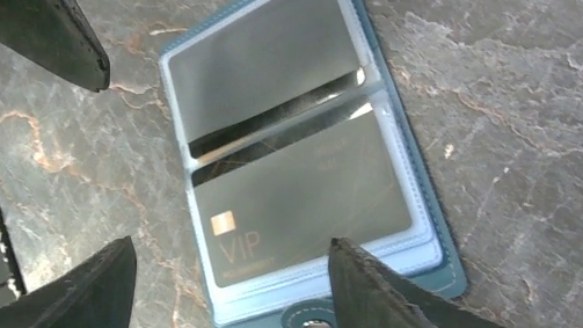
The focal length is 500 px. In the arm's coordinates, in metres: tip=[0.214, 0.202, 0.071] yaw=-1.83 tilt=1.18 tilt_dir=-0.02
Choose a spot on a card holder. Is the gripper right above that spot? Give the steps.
Card holder: pixel (305, 169)
Going straight down, the gripper lands at: (298, 262)
Offset right in the picture ≈ 0.005 m
Offset up in the picture ≈ 0.036 m
Picture right, in the arm's axes = (cos(yaw), sin(yaw)) = (cos(-1.83), sin(-1.83)) = (-0.256, -0.967)
Picture up, in the arm's axes = (-sin(yaw), cos(yaw)) = (0.967, -0.256)
Move = offset right × picture right + offset up × picture up = 0.005 × (-0.256, -0.967) + 0.036 × (0.967, -0.256) = (0.034, -0.014) m
Target = tip + move = (0.214, 0.202) + (0.034, -0.014) = (0.248, 0.188) m
Distance to move = √(0.034² + (-0.014)²) = 0.037 m
Lined up (within 0.02 m)? 0.037 ≥ 0.02, so no
